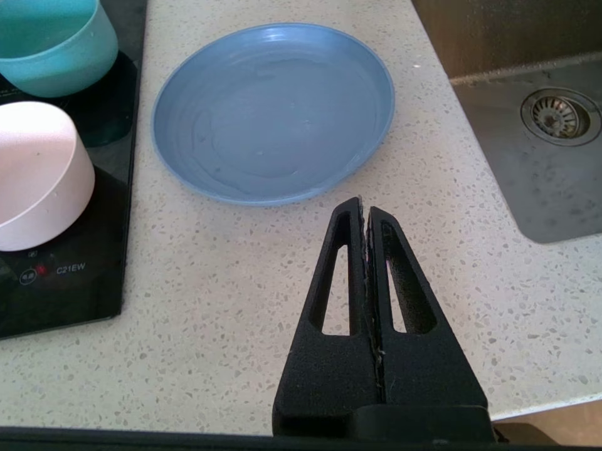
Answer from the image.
How far back from the lens is the point at x=190, y=300?
About 28.5 cm from the camera.

The point at x=205, y=59 nearer to the lens than the point at x=442, y=218? Write 1 for yes and 0 for no.
0

Please report the distance between the lens and the point at x=267, y=235.
Roughly 30.3 cm from the viewpoint.

Compare the point at x=209, y=28 with the point at x=283, y=331: which one is closer to the camera?
The point at x=283, y=331 sits closer.

Please report the distance between the lens and the point at x=562, y=391.
The camera is 22.9 cm from the point at x=562, y=391.

Using depth, how far is the point at x=283, y=331 from the point at x=190, y=300?
Best guess: 6.9 cm.

Estimate, in the real 3D scene, the distance from the point at x=442, y=218 to the point at x=267, y=235.
About 13.0 cm, straight-line.

